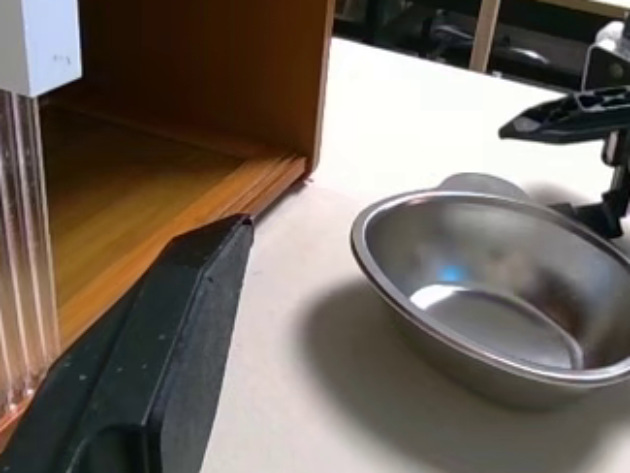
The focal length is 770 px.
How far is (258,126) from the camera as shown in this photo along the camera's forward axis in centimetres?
48.3

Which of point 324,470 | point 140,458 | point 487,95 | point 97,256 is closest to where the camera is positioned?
point 140,458

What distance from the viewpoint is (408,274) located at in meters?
0.40

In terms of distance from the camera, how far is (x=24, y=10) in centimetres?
19.3

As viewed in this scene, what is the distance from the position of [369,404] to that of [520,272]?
0.12 metres

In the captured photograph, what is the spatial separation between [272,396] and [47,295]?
0.11 meters

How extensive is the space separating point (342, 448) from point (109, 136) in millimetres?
271

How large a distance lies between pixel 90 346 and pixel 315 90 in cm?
38.7

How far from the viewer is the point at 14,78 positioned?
203 millimetres

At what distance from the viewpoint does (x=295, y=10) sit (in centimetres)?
43.0

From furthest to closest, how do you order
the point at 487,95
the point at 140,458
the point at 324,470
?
the point at 487,95, the point at 324,470, the point at 140,458

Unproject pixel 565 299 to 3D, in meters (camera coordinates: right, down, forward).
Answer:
(0.130, 0.033, 0.387)

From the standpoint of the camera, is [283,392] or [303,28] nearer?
[283,392]

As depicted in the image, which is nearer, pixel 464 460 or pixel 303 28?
pixel 464 460

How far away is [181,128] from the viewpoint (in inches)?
19.48

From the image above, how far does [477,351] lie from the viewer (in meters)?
0.30

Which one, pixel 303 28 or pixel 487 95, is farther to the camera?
pixel 487 95

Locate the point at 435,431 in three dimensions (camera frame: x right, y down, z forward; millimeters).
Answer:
(51, 82, 320)

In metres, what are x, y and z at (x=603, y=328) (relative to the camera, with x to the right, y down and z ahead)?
(0.141, 0.046, 0.362)

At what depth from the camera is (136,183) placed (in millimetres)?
441

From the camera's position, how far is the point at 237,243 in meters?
0.10

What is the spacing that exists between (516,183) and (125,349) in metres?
0.48

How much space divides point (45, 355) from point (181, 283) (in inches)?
8.26
